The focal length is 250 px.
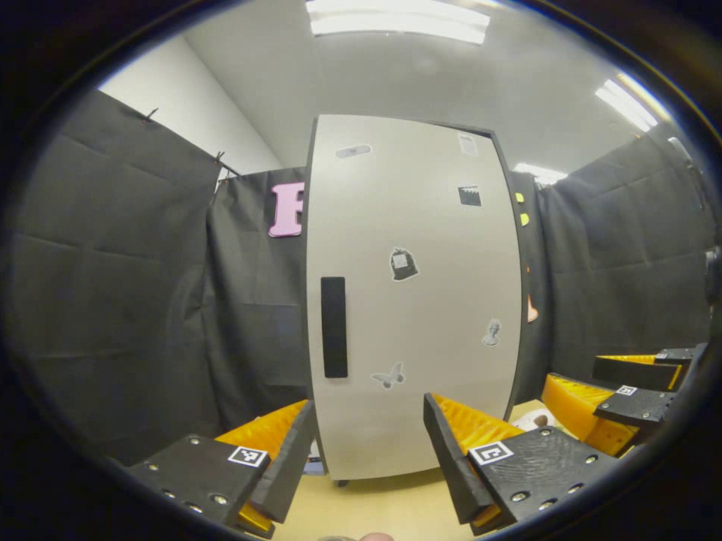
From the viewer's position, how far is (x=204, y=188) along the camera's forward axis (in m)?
1.043

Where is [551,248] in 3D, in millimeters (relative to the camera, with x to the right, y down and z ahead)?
(917, -126, 890)

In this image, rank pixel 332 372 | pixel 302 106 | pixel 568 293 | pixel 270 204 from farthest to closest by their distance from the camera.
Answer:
pixel 302 106 > pixel 270 204 > pixel 568 293 > pixel 332 372

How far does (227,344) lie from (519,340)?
110.6 cm

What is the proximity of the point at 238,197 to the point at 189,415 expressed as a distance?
1.276 meters

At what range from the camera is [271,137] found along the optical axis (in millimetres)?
2248

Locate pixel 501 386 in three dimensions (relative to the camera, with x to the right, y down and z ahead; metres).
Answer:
(0.271, 0.253, 0.356)

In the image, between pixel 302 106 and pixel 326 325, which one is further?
pixel 302 106

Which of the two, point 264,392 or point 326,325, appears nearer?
point 326,325

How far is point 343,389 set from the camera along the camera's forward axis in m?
0.351

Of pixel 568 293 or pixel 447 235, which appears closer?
pixel 447 235

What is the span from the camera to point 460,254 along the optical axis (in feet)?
1.265

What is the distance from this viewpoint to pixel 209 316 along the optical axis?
960mm

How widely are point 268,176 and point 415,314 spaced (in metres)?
1.238

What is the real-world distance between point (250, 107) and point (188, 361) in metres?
2.478

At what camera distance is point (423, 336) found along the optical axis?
36.6cm

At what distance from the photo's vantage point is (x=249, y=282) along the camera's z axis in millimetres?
1025

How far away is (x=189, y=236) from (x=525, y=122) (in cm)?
282.3

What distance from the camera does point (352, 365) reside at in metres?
0.357

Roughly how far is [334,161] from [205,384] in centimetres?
114.7

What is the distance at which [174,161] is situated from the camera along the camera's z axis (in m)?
0.789

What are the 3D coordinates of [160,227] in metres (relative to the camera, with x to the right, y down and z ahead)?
(-0.872, -0.219, 0.763)

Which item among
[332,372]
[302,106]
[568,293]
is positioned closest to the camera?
[332,372]
